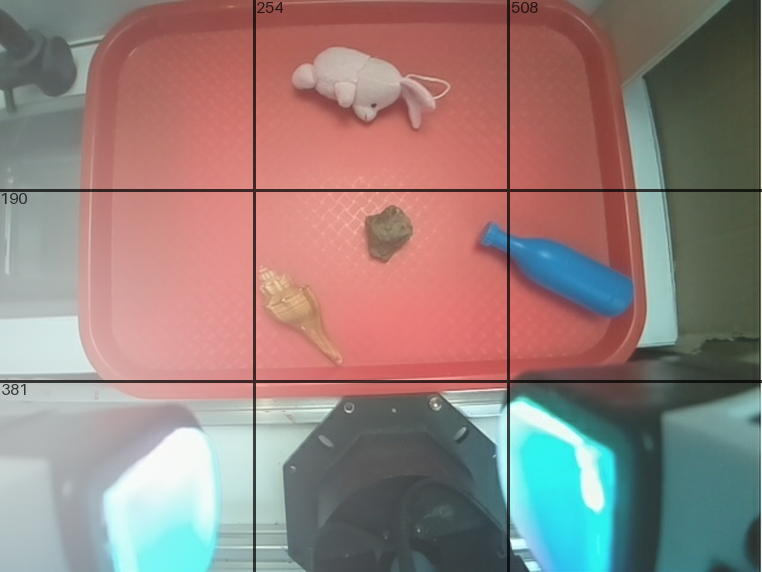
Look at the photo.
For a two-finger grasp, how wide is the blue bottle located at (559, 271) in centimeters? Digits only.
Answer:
3.5
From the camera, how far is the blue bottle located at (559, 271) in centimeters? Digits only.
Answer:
28.1
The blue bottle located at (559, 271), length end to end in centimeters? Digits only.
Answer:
12.0
